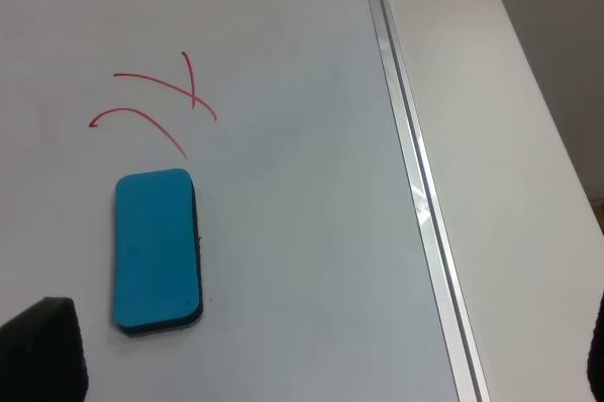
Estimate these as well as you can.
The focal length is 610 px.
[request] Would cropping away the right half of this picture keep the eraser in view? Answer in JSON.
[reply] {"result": "yes"}
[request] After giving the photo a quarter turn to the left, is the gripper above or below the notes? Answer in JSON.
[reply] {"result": "above"}
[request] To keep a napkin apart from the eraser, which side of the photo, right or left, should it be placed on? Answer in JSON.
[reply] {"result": "right"}
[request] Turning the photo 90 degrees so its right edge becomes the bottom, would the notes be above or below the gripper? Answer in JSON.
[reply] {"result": "above"}
